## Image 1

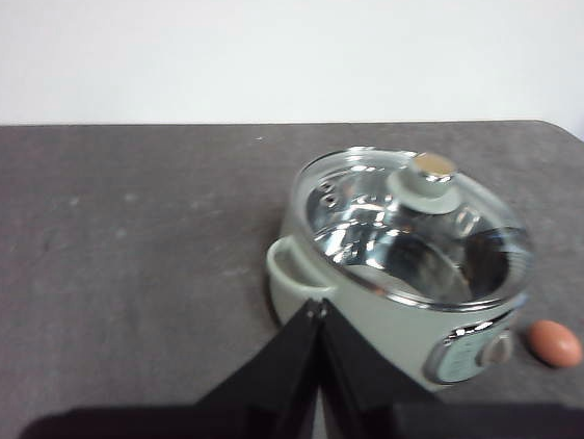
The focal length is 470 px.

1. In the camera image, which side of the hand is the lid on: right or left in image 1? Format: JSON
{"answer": "right"}
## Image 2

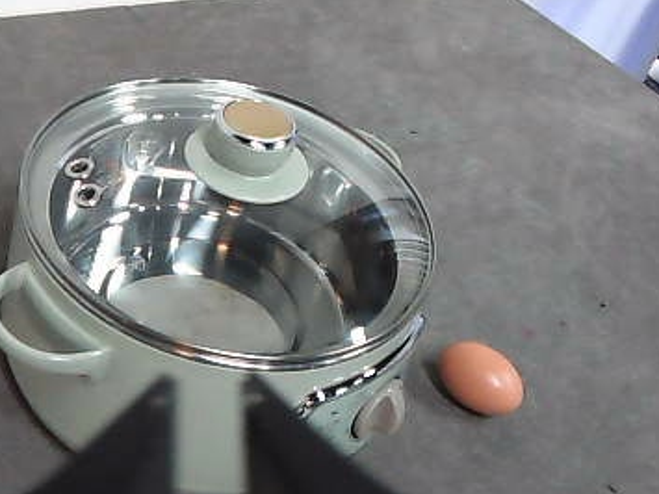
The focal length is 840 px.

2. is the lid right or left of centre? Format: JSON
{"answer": "left"}
